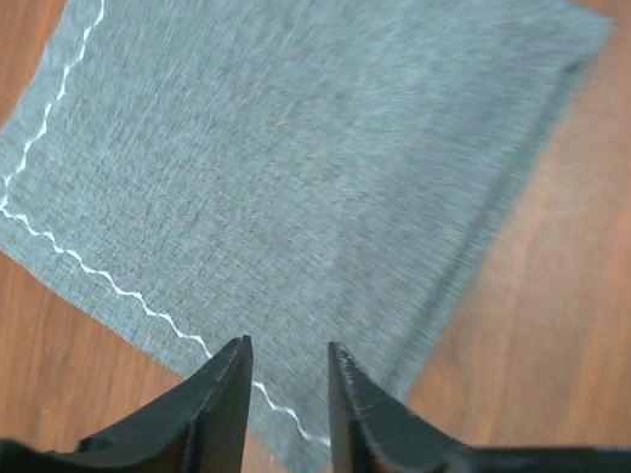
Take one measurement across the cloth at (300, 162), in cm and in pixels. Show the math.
Real span ≈ 26.4 cm
Edge pixels: (57, 26), (479, 262)
Apparent span = √((479 − 57)² + (262 − 26)²) = 484 px
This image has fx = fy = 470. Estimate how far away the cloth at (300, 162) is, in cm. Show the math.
Depth = focal length × real span ÷ apparent span = 470 × 26.4 ÷ 484 = 25.6 cm
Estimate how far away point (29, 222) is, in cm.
26.8
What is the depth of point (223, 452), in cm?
10.0
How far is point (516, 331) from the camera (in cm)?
22.8
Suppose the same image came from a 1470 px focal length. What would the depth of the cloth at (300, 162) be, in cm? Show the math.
Depth = focal length × real span ÷ apparent span = 1470 × 26.4 ÷ 484 = 80.2 cm
